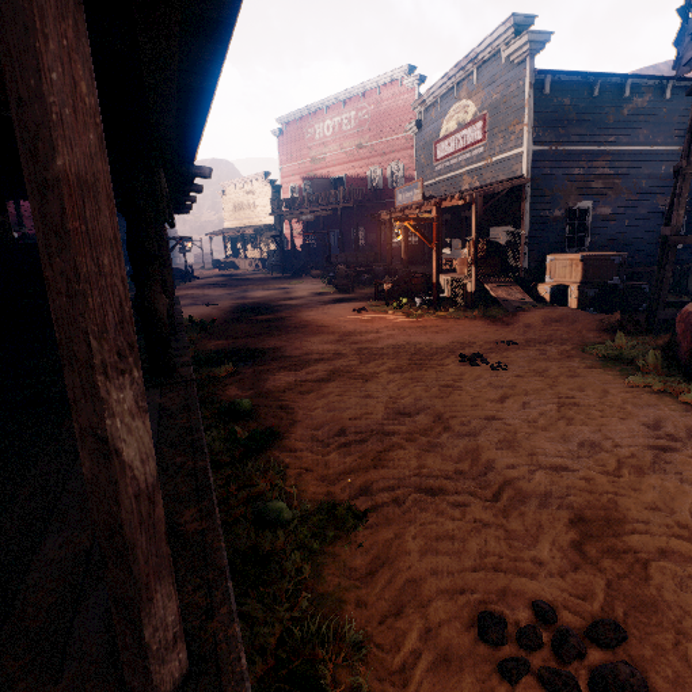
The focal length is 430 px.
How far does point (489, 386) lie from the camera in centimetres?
718

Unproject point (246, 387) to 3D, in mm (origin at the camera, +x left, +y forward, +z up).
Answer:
(1752, 7846, -724)

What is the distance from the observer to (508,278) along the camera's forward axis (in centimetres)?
1398

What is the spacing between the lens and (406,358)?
29.7 feet

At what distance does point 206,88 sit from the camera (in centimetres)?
330

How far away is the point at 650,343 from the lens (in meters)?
7.87

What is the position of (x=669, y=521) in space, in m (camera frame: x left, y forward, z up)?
(-2.79, 3.64, -1.51)

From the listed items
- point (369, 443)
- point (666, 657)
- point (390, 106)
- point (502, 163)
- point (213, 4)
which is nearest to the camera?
point (213, 4)

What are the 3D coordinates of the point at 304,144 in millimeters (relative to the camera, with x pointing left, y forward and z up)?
(3343, 35593, 16675)

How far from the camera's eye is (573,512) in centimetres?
387

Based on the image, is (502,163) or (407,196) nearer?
(502,163)

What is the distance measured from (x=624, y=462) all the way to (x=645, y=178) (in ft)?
45.6

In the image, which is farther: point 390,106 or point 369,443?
point 390,106

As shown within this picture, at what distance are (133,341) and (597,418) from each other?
5.99m

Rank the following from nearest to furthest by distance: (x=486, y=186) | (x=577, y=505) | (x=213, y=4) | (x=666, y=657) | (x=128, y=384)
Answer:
(x=128, y=384) → (x=213, y=4) → (x=666, y=657) → (x=577, y=505) → (x=486, y=186)

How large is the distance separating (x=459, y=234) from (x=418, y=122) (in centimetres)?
703

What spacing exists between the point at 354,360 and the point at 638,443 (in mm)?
5377

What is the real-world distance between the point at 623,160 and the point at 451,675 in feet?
53.9

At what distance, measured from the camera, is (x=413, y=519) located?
3972 millimetres

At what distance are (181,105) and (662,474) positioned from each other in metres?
5.81

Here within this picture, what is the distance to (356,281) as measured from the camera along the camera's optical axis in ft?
76.9

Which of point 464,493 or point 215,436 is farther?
point 215,436

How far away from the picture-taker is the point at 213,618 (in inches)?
73.9
